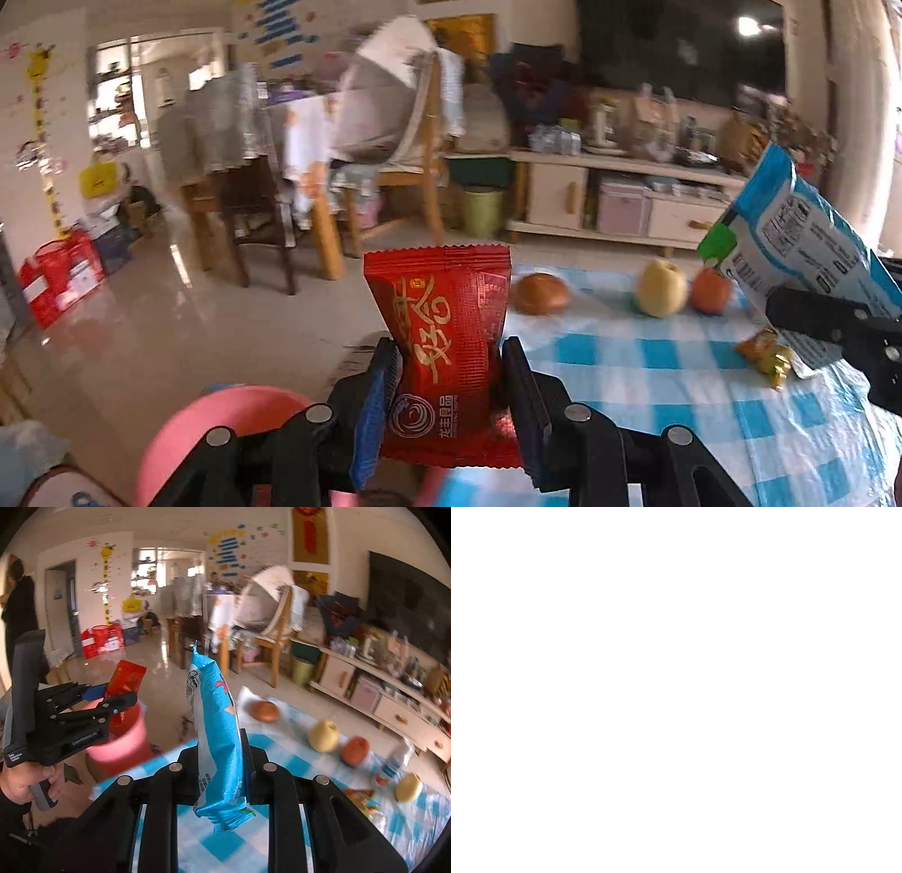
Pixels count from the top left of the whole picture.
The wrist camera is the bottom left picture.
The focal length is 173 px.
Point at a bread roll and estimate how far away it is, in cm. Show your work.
Pixel: (264, 711)
Edge pixels: (249, 707), (279, 715)
Size in the image = sqrt((279 - 249)^2 + (715 - 707)^2) = 31 px
Actual size ≈ 8.7 cm
Depth = focal length * actual size / size in the image = 173 * 8.7 / 31 = 48.6 cm
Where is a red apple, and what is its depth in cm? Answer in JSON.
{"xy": [355, 750], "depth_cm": 29.5}
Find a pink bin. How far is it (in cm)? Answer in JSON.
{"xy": [121, 746], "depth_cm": 32.8}
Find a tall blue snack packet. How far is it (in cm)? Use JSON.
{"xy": [217, 726], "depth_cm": 8.1}
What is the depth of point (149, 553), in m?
2.711
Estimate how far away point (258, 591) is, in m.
1.222
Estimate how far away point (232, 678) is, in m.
1.635
